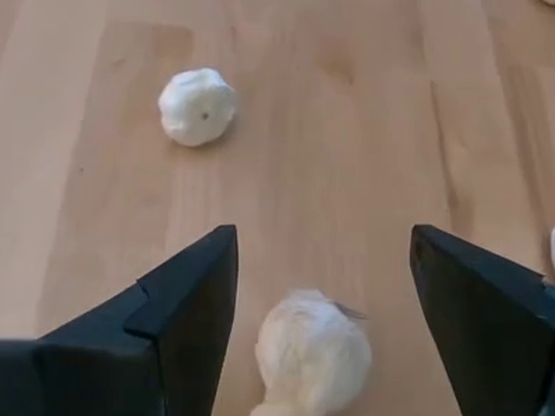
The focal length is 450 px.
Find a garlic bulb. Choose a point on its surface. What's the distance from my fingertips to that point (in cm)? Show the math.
Where the fingertips would meet: at (325, 253), depth ≈ 11.0 cm
Garlic bulb: at (313, 355), depth ≈ 15.2 cm
Ahead = object depth - fingertip depth = 15.2 - 11.0 = 4.2 cm
Right of the fingertips ≈ 0.0 cm
Down from the fingertips ≈ 4.2 cm
Distance = √(ahead² + right² + down²) = √(4.2² + 0.0² + 4.2²) = 5.9 cm
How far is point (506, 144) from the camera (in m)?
0.254
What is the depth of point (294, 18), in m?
0.270
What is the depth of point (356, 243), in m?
0.214
